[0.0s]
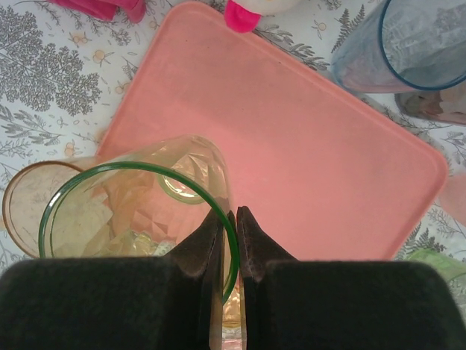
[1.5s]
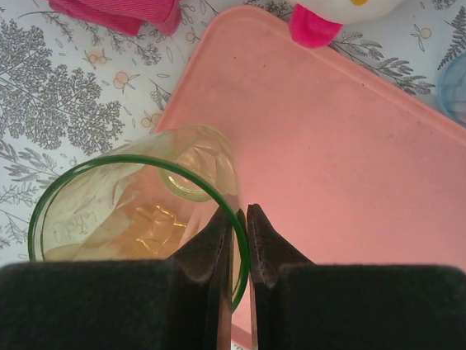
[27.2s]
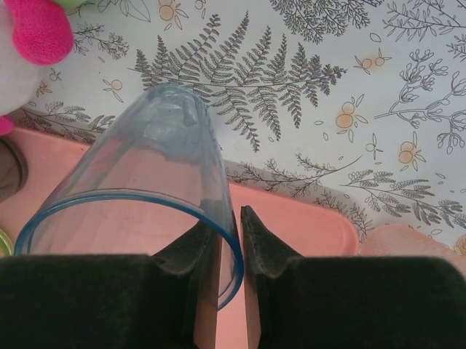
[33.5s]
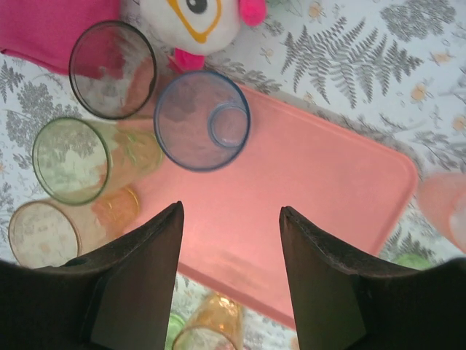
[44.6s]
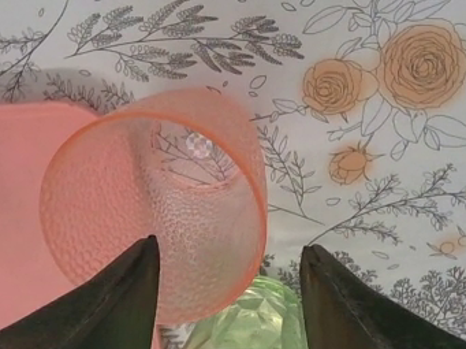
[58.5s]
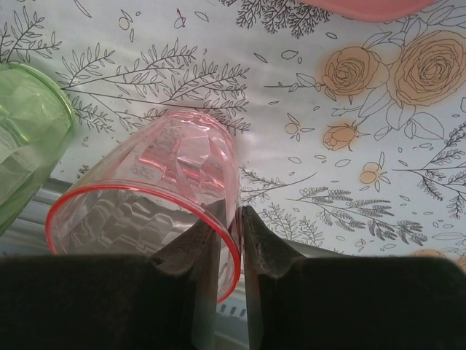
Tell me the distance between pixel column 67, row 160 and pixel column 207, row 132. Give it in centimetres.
~11.7 cm

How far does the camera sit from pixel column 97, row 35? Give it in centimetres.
~15.6 cm

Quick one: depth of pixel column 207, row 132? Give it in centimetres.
~16.9 cm

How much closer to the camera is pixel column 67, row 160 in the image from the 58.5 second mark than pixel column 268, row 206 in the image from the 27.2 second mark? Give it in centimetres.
3.2 cm

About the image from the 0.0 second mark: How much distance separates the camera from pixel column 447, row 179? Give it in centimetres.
~35.4 cm

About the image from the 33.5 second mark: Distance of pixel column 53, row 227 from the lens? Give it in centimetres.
~27.9 cm

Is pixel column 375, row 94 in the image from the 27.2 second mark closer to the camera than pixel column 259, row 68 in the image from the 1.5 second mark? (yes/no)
Yes

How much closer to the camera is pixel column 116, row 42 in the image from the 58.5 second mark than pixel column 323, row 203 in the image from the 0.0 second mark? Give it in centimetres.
20.7 cm

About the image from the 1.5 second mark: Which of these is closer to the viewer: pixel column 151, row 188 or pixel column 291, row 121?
Pixel column 151, row 188

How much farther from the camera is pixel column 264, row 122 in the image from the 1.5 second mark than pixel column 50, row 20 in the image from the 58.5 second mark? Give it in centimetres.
12.3 cm

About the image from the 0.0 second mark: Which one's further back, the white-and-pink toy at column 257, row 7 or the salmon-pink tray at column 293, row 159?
The salmon-pink tray

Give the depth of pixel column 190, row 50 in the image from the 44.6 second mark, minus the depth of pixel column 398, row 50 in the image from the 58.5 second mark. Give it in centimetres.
10.8 cm

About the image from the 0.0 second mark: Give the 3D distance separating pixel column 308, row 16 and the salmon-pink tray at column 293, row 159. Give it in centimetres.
~16.5 cm

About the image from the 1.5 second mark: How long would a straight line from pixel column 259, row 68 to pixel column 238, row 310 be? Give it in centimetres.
~22.5 cm

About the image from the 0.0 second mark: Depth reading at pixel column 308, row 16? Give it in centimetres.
~32.8 cm

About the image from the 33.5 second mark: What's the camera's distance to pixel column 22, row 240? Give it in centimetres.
~28.8 cm

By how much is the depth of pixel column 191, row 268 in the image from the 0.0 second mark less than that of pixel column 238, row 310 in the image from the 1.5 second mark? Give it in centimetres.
24.6 cm

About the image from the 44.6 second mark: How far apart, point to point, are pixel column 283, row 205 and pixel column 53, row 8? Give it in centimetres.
~14.6 cm

